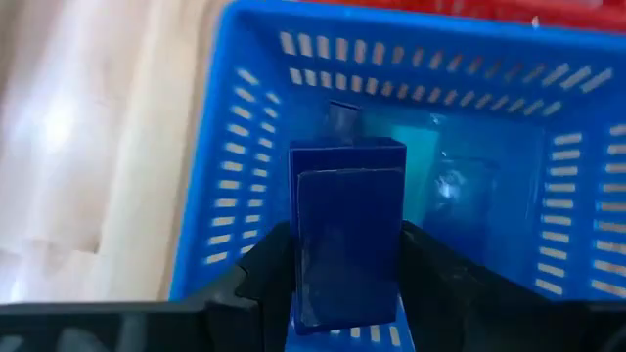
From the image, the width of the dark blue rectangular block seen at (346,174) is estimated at 3.1 cm.
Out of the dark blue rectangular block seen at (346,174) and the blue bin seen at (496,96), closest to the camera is the dark blue rectangular block.
